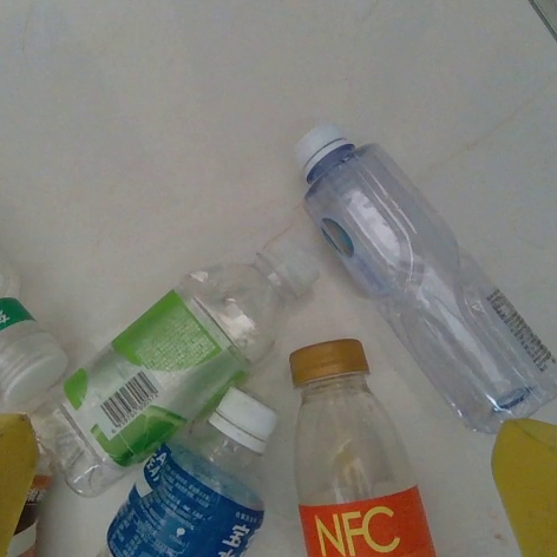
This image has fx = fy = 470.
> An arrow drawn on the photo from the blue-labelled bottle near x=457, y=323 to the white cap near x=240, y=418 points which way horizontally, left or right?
Left
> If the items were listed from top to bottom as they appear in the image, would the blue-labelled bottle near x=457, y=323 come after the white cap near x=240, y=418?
No
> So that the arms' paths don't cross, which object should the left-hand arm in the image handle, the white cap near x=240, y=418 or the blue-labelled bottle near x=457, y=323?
The white cap
